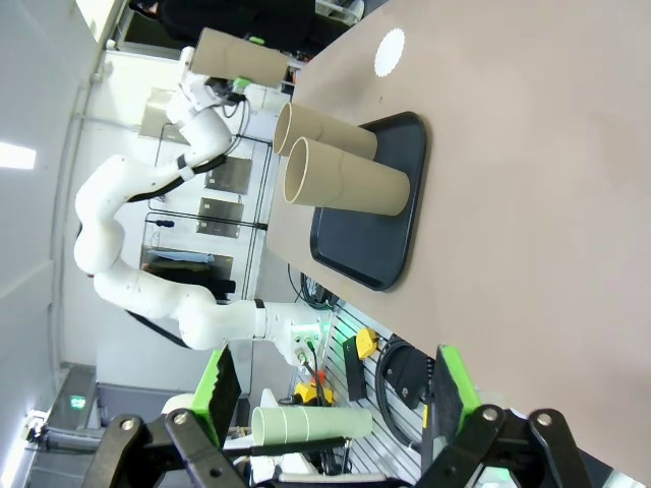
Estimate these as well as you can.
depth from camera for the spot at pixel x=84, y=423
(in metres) 3.17 m
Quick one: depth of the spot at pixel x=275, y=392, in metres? 3.84 m
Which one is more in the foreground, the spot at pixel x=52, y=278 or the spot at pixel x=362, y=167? The spot at pixel x=362, y=167
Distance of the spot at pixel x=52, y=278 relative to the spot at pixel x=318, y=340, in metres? 3.80 m
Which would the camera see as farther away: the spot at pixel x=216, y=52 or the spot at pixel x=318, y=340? The spot at pixel x=318, y=340
